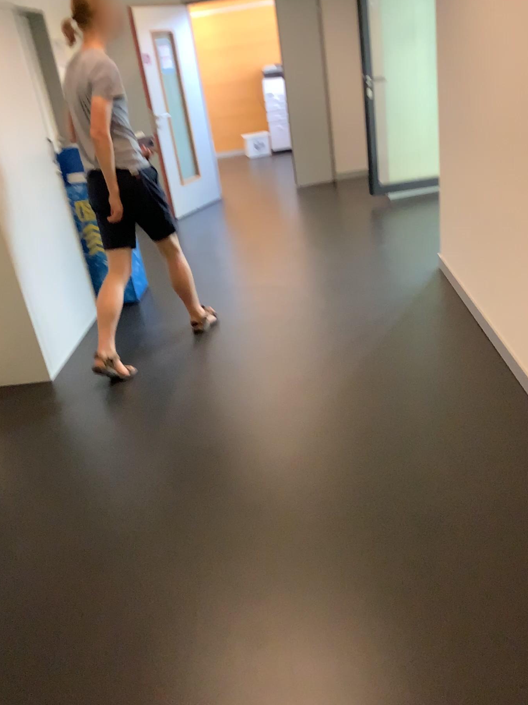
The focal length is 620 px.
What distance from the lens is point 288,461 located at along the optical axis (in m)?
2.43

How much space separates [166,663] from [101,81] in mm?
2547

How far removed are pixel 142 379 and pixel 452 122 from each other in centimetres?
215

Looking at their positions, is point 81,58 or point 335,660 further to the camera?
point 81,58

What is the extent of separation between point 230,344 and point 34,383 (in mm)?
1088

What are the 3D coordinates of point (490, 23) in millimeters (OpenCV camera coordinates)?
(911, -1325, 2515)

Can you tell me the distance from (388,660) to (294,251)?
362cm

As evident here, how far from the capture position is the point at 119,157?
120 inches

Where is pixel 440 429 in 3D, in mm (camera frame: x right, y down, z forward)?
(701, 306, 2472)

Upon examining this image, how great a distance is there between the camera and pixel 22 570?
2100 mm

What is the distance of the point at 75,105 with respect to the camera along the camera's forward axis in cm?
302

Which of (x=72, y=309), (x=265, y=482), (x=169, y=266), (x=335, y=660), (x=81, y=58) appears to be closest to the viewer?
(x=335, y=660)

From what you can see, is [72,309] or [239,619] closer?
[239,619]

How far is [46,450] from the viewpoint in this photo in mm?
2772

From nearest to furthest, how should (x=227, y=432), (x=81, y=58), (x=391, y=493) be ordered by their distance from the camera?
(x=391, y=493) → (x=227, y=432) → (x=81, y=58)

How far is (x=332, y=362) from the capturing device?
3.11 m

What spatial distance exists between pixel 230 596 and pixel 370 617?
1.38 feet

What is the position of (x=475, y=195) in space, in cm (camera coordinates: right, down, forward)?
(102, -75, 299)

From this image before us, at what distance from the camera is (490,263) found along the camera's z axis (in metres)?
2.85

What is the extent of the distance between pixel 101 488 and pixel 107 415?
588 mm

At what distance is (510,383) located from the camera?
271 cm

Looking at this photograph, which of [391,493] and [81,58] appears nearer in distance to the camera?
[391,493]

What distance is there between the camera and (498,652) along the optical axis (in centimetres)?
158
